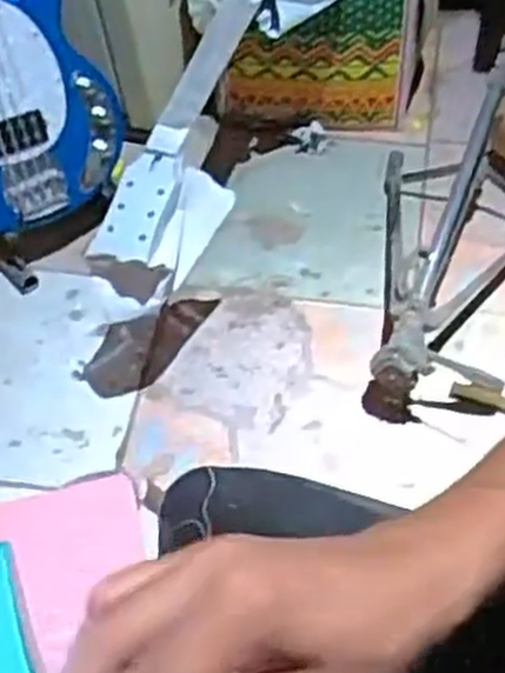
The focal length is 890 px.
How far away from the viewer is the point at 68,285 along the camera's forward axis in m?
1.470

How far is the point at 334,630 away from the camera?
0.973 feet

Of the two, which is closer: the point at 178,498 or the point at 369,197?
the point at 178,498

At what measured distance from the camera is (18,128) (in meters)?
1.367

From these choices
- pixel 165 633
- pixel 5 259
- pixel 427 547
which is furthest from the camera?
pixel 5 259

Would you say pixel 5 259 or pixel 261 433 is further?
pixel 5 259

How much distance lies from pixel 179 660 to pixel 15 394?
1140 millimetres

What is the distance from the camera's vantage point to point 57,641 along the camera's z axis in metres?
0.731

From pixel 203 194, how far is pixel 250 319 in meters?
0.273

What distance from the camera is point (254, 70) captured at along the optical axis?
157.5 cm

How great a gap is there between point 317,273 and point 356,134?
0.334m

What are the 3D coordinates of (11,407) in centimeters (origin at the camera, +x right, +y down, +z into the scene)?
(-36.2, 10.9, 135.9)

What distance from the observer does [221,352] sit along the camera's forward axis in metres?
1.393

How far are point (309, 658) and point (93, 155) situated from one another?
126.2cm

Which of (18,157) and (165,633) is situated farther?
(18,157)

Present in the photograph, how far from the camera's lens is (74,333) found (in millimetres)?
1425

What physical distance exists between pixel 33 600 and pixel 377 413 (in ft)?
2.264

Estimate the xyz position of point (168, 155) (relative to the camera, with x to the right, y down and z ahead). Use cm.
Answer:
(-10.6, -23.0, 118.6)

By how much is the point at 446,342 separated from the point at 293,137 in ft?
1.738

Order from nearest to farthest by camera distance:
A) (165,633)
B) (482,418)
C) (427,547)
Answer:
(165,633) → (427,547) → (482,418)

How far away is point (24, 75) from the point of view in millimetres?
1348

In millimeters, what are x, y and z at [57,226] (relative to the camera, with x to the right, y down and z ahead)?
(-317, -176, 1503)

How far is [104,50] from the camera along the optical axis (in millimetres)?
1561
